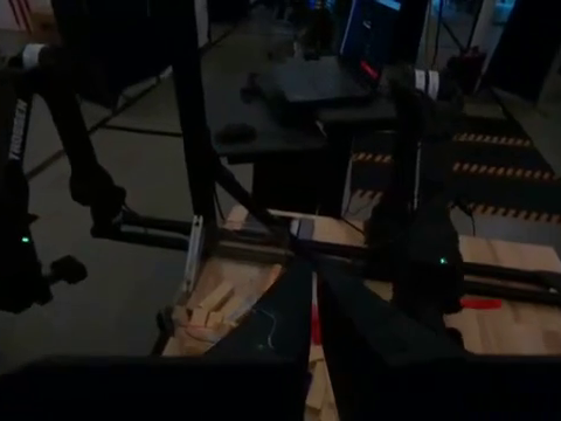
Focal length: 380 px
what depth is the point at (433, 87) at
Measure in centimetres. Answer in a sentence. The point at (433, 87) lies at roughly 54.5 cm from the camera.
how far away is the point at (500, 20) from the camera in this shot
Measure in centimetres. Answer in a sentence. The point at (500, 20) appears at a camera distance of 346.7 cm.
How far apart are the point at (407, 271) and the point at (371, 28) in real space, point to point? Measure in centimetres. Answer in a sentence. The real-world distance between the point at (407, 271) and the point at (371, 28) is approximately 85.8 cm.
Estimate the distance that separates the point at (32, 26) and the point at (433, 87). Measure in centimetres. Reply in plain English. Straight-line distance, the point at (32, 26) to the point at (433, 87): 466.9 cm.
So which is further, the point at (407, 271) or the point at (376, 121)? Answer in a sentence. In this photo, of the point at (407, 271) and the point at (376, 121), the more distant one is the point at (376, 121).
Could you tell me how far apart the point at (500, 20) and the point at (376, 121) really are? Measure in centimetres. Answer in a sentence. The Euclidean distance from the point at (500, 20) to the point at (376, 121) measures 333.7 cm.
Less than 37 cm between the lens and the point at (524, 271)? nope
